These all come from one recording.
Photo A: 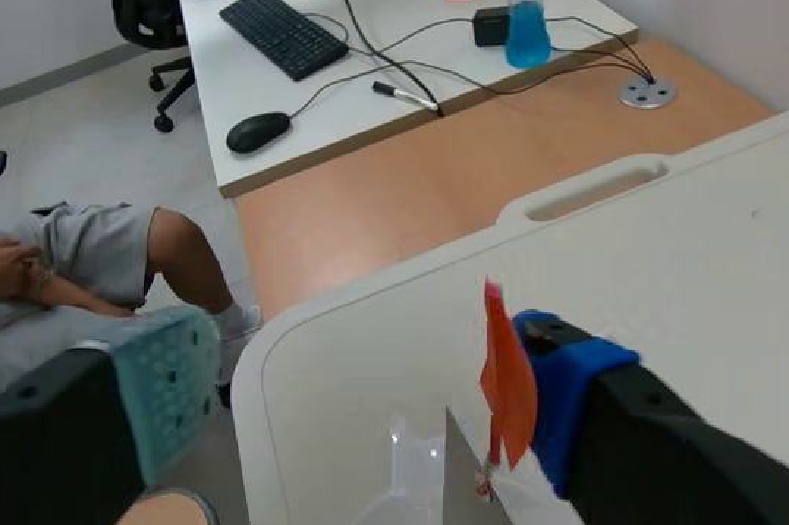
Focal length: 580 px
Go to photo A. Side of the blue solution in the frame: right.
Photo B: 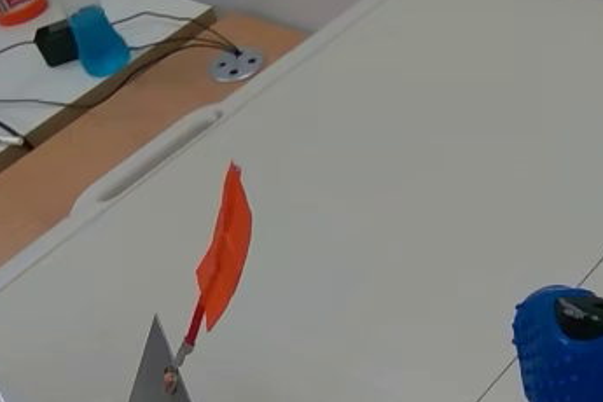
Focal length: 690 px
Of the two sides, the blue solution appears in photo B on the left.
